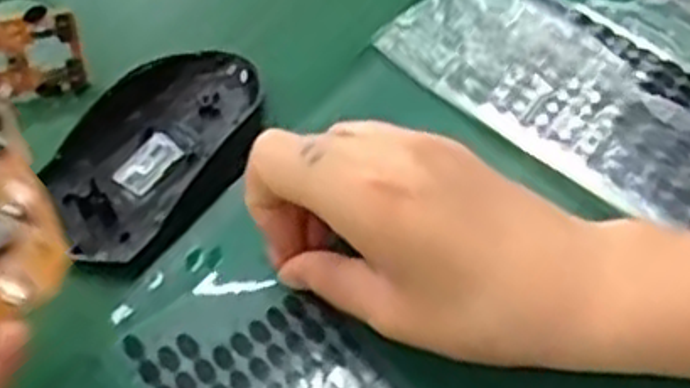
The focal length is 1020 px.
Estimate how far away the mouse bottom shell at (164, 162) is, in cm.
43.5
